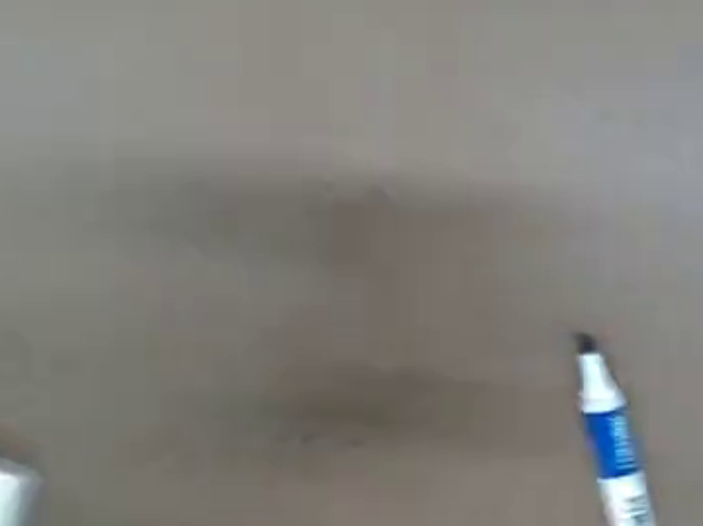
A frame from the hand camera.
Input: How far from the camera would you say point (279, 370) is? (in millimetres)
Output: 331
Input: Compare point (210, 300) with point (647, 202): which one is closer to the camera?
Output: point (647, 202)
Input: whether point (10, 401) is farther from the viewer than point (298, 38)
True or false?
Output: True
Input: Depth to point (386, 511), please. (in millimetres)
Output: 326
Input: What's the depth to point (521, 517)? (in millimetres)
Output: 312
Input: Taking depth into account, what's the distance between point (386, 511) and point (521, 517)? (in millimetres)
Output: 58
